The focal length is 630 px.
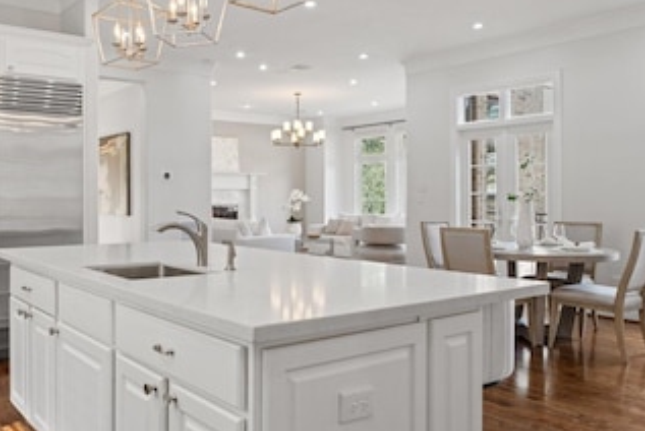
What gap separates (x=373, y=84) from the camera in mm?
10219

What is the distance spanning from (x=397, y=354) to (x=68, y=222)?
347 centimetres

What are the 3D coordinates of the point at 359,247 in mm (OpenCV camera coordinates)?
(480, 456, 9462)

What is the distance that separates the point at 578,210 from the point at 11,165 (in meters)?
5.45

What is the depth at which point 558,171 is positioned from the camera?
702 cm

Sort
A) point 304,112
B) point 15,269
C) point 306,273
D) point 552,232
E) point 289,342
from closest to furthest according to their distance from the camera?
1. point 289,342
2. point 306,273
3. point 15,269
4. point 552,232
5. point 304,112

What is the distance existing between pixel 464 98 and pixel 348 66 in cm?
167

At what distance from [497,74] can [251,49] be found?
9.27 feet

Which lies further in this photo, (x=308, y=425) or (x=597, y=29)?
(x=597, y=29)

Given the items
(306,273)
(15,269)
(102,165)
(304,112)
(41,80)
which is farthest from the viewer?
(304,112)

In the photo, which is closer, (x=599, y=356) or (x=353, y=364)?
(x=353, y=364)

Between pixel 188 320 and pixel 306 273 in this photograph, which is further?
pixel 306 273

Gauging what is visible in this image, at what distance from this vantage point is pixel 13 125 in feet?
13.8

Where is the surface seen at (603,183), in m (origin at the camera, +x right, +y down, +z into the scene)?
(2.68, -0.32, 6.68)

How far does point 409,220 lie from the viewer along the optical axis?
27.7ft

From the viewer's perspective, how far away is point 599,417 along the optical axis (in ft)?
12.0

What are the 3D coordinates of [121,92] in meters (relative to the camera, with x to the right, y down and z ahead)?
(-2.72, -1.65, 8.09)

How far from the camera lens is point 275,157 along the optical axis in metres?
13.9

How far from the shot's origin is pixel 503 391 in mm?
4074

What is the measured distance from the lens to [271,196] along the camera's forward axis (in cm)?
1379

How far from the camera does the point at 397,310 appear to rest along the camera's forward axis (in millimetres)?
1721

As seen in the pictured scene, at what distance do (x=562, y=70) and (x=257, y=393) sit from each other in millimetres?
6361

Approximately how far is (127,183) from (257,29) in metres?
2.76
